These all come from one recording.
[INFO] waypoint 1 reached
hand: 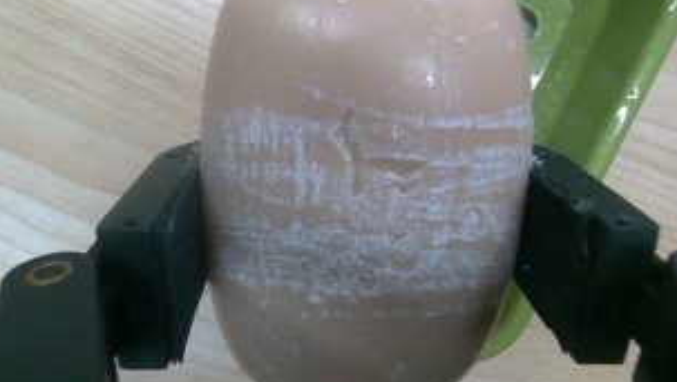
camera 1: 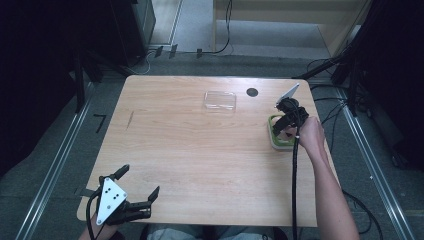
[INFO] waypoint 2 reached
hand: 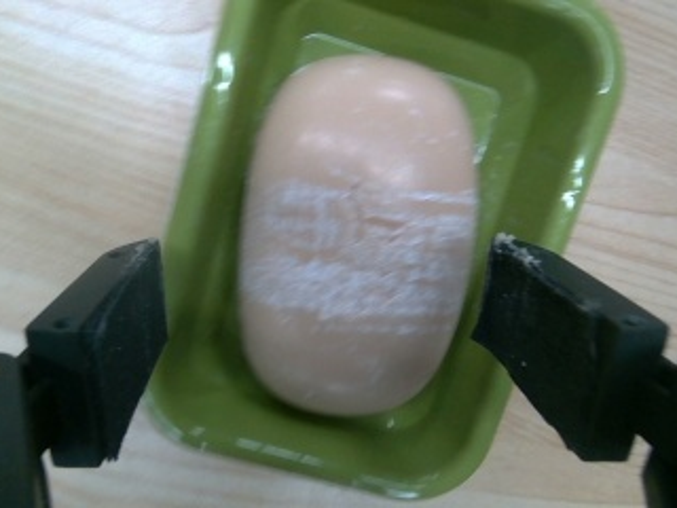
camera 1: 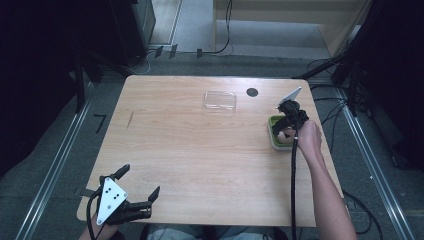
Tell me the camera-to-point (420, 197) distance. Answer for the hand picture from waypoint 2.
104 mm.
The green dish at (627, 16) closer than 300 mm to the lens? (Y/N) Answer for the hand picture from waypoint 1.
Y.
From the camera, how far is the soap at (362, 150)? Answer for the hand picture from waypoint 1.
72 mm.
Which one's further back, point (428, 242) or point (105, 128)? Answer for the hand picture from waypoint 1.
Point (105, 128).
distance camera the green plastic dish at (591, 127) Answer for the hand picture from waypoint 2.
115 mm.
